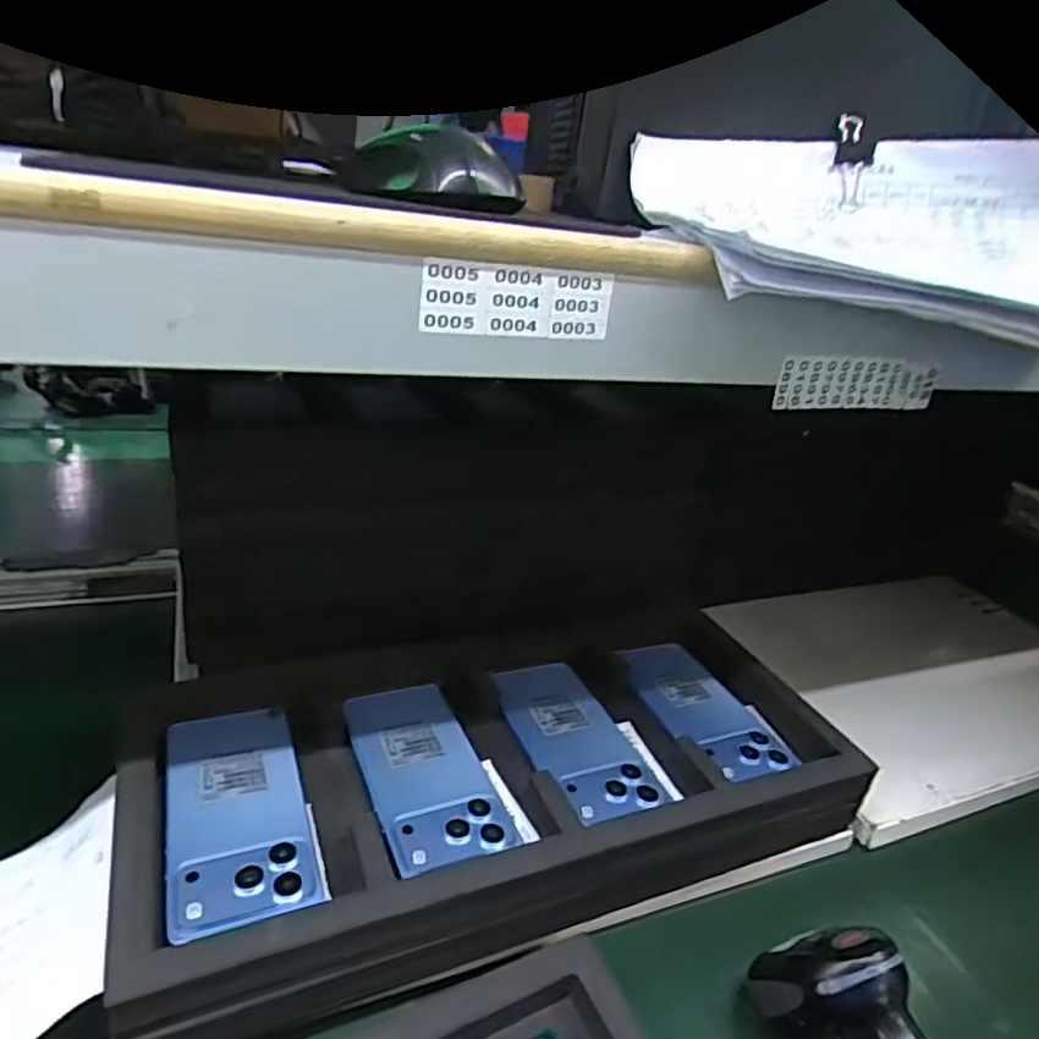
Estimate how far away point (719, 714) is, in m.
0.542
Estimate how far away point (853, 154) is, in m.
0.454
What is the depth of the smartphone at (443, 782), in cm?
46.0
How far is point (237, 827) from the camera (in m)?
0.420
